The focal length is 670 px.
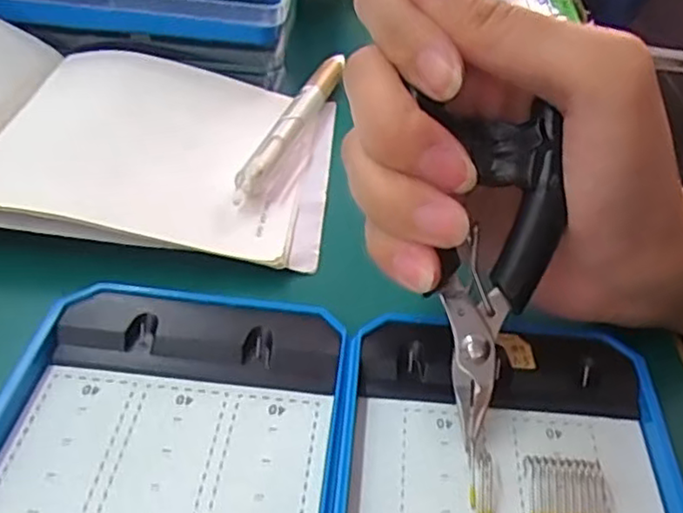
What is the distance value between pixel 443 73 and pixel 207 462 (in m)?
0.12

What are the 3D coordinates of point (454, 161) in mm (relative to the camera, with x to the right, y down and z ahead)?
(28, -23, 166)

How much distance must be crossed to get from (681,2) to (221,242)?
1.00 meters

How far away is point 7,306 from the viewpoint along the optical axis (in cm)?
24.6

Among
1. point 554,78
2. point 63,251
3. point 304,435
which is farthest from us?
point 63,251

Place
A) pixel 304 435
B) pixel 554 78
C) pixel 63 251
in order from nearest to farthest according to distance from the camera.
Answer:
pixel 554 78 < pixel 304 435 < pixel 63 251

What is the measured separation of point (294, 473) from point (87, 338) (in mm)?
74

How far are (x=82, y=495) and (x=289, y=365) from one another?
0.06 metres

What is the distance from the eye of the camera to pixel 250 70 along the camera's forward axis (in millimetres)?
331

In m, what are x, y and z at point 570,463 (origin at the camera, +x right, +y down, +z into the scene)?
(0.060, 0.054, 0.168)

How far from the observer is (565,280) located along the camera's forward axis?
0.624ft

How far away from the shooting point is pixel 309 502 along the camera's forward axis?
165mm

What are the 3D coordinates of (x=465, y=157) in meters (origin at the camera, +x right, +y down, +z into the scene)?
(0.031, -0.025, 0.165)

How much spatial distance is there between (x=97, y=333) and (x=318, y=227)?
91mm

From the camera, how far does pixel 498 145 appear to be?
17.9 cm

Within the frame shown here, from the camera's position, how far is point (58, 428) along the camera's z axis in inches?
7.00

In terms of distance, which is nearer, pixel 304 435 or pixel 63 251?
pixel 304 435

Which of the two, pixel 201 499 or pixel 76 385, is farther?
pixel 76 385

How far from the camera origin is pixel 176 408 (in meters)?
0.18

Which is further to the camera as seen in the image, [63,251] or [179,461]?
[63,251]

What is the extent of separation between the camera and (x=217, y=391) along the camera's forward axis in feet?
0.62

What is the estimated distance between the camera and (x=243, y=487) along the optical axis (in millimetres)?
168

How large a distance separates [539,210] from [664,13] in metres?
0.99
